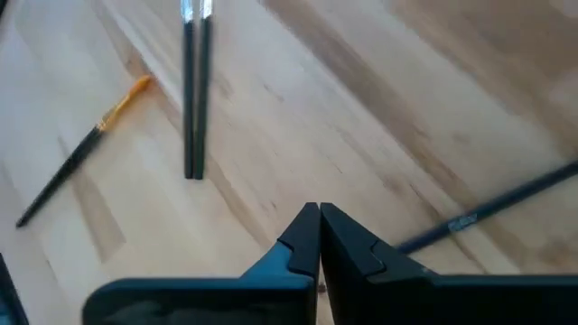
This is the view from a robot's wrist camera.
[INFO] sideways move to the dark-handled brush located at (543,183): Right 0.097 m
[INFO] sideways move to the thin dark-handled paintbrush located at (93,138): Left 0.168 m
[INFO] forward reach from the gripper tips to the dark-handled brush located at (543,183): 0.018 m
